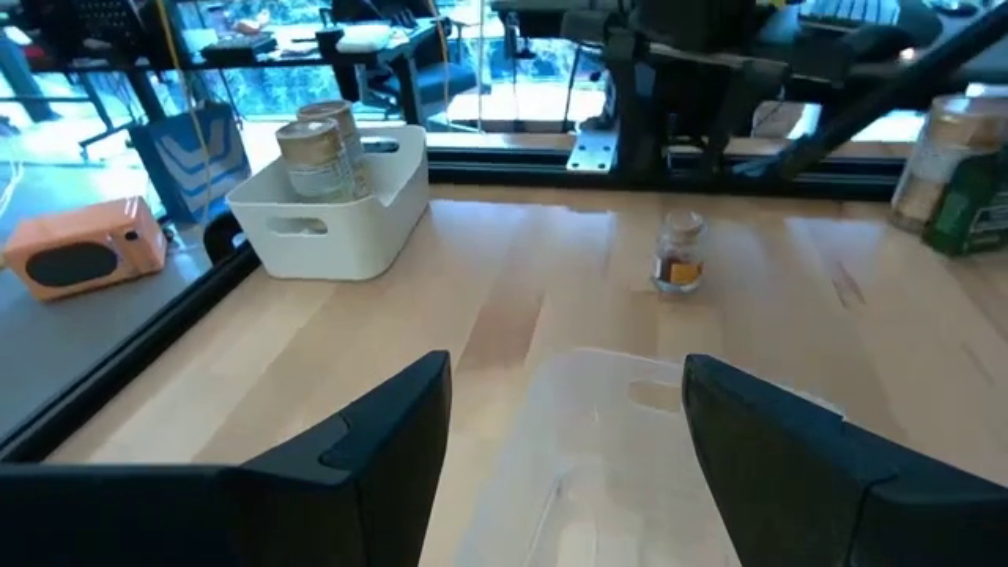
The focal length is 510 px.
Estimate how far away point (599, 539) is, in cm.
26.2
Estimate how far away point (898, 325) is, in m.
0.374
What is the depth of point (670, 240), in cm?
41.2
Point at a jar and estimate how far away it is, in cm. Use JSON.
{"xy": [678, 276], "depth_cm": 41.7}
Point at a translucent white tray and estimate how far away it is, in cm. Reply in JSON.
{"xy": [596, 501], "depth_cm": 28.0}
